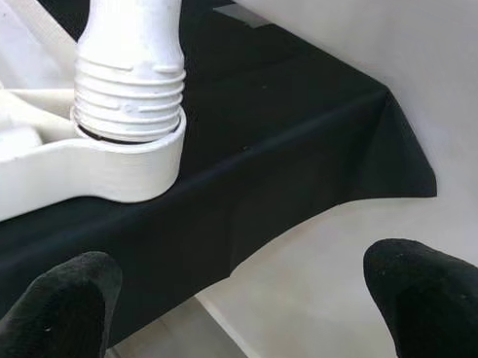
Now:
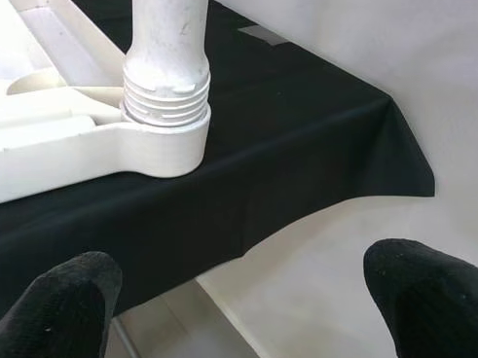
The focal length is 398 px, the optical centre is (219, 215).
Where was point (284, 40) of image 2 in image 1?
[266, 21]
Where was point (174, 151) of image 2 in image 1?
[143, 172]
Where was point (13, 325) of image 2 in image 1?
on the gripper
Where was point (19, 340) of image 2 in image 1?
on the gripper
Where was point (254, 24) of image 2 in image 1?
[231, 3]
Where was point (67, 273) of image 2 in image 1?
on the gripper
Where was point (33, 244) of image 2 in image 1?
out of view
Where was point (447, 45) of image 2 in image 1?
[452, 30]
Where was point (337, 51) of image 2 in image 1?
[325, 34]
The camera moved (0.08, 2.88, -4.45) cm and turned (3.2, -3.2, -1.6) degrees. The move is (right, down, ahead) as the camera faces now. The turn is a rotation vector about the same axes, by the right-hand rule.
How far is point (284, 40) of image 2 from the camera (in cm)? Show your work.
Match in image 1: (266, 21)
Lens distortion: small
Without the rotation = (266, 21) rotated by (-3.2, 3.2, 1.6) degrees = (292, 48)
Shift in x = 292 - 284 = 8 px, too small to triangulate
Depth by eye ~ 49.4 cm
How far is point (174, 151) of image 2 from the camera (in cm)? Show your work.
Match in image 1: (143, 172)
Lens distortion: small
Without the rotation = (143, 172) rotated by (-3.2, 3.2, 1.6) degrees = (167, 193)
Shift in y = 193 - 151 = 42 px
Pixels from centre = 193 - 215 = -22 px
Depth = (focal length * move down - pixels from centre * move ahead) / shift = (398 * 2.88 - (-22) * (-4.45)) / 42 = (1146.24 - 97.9) / 42 = 1048.34 / 42 = 25.0 cm
